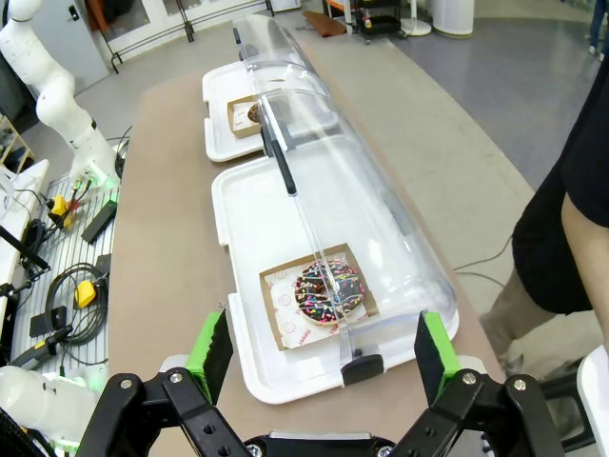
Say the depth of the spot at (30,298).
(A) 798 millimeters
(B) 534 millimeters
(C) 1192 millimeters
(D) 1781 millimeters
A
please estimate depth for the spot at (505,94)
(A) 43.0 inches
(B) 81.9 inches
B
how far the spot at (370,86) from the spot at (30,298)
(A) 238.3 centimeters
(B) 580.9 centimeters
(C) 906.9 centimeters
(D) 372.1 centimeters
A
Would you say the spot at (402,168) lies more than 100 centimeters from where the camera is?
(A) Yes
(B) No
A
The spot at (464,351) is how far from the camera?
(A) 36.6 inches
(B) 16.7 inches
B
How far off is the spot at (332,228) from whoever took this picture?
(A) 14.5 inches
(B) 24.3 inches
A
